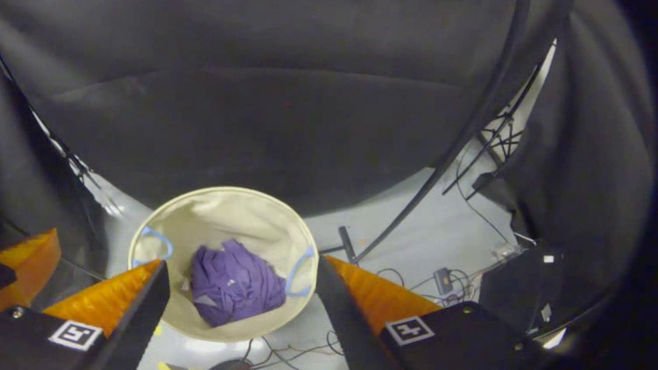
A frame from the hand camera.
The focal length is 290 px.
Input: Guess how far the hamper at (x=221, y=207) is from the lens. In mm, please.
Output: roughly 602 mm
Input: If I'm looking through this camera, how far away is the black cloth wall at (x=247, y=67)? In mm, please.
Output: roughly 479 mm
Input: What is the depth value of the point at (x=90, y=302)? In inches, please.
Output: roughly 3.0 in
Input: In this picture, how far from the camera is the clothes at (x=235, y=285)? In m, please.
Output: roughly 0.782 m
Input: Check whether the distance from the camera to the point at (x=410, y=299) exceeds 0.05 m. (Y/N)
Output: Y
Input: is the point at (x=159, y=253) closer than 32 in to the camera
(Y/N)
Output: Y
